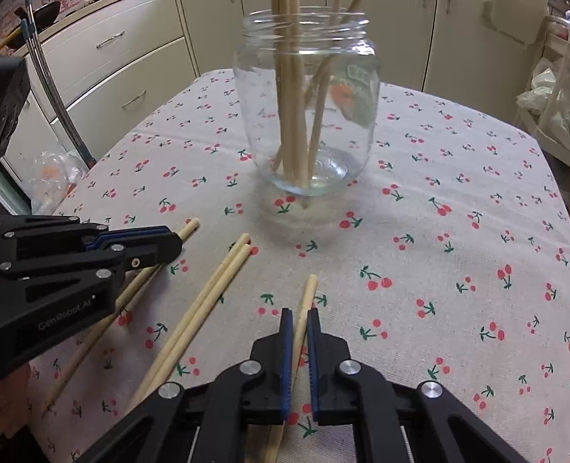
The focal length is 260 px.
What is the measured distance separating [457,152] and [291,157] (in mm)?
163

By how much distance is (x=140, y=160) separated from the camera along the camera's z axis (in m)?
0.234

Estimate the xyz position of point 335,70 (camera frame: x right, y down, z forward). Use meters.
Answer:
(0.023, -0.078, 0.107)

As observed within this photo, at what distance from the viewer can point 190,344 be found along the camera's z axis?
0.123 meters

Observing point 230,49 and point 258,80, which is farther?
point 230,49

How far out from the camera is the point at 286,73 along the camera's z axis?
0.109 metres

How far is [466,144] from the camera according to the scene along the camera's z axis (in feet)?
0.660

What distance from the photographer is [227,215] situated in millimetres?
175

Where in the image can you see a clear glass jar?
(307, 97)

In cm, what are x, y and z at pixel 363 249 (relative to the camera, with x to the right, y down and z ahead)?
(4.6, 1.0, 14.8)

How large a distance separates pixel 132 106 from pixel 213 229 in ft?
3.904

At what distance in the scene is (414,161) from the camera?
0.628ft

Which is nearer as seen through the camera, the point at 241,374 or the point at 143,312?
the point at 241,374

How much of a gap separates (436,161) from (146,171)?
262 mm

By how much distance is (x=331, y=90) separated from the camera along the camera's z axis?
4.55 inches

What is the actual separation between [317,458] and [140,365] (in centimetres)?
10.6

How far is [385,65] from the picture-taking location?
0.748 meters

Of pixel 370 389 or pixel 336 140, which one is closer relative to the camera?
pixel 370 389
